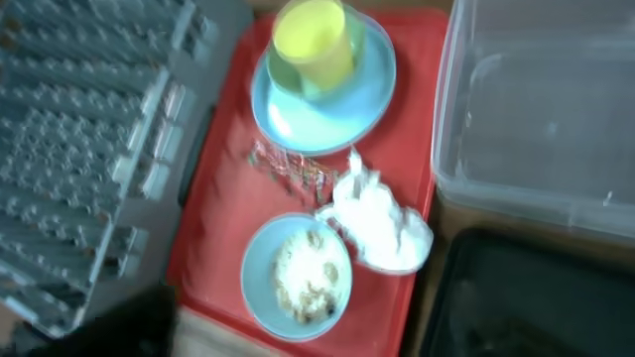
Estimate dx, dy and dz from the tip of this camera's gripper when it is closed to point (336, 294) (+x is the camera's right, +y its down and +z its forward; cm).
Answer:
(2.3, 8.5, 23.5)

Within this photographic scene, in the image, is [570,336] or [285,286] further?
[285,286]

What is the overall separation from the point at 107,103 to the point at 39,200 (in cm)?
20.6

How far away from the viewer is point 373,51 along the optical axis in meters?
0.381

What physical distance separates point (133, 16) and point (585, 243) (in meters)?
0.608

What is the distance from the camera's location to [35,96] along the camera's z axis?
21.49 inches

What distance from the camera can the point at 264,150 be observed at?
40.7 cm

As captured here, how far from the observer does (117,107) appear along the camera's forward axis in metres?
0.478

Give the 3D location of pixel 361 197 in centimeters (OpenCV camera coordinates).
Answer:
(4.7, 2.0, 32.1)

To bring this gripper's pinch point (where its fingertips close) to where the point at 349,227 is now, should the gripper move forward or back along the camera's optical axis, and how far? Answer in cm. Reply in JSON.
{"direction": "forward", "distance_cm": 22.3}

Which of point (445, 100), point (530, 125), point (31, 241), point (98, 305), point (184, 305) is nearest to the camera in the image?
point (445, 100)

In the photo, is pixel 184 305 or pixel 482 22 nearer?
pixel 482 22

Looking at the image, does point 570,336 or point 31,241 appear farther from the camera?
point 31,241

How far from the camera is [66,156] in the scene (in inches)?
20.43

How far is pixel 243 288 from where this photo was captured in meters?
0.332

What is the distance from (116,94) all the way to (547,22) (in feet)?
1.788

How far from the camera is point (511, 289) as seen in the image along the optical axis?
0.287 meters

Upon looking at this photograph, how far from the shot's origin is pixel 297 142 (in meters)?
0.391

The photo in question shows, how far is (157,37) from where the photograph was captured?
0.410 m

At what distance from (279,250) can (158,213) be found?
0.530 ft

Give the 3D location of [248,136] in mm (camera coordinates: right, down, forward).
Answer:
(-88, -55, 430)

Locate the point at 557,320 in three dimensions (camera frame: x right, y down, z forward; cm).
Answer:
(20.6, 12.2, 27.0)

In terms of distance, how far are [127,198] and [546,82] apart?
45.7 centimetres

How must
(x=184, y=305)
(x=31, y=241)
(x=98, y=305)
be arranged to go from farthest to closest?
1. (x=31, y=241)
2. (x=184, y=305)
3. (x=98, y=305)

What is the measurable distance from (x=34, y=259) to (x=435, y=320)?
0.514 meters

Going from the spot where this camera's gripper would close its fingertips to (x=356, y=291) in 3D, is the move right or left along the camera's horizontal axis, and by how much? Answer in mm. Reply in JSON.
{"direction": "right", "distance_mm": 44}

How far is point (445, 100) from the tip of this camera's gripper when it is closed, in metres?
0.211
